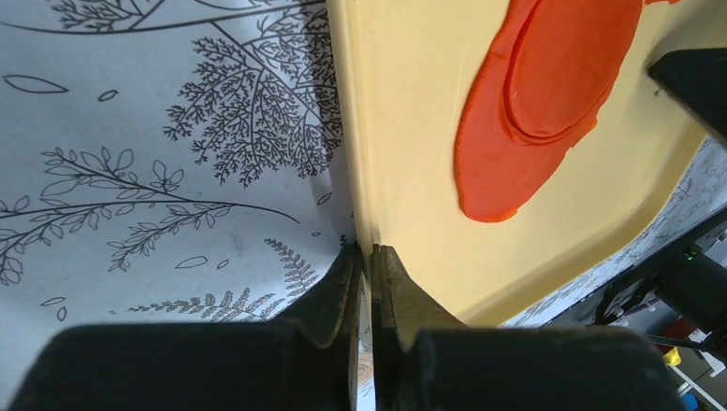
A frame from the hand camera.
Prompt: how far away is pixel (687, 16) from the camera in this shot
Answer in centimetres.
Response: 16.5cm

Prompt: If you stretched a string from pixel (603, 175) straight to pixel (687, 16), how long would it be? Answer in centimetres.
Response: 8.2cm

Prompt: From the camera, how far is pixel (603, 175)? Answer in centimetres.
Response: 21.6cm

Prompt: How far is pixel (306, 147) from where the picture was taken? Answer in centimetres.
Response: 11.5cm

Prompt: Please tell me whether pixel (622, 378) or pixel (282, 43) is farther from the camera.
Response: pixel (282, 43)

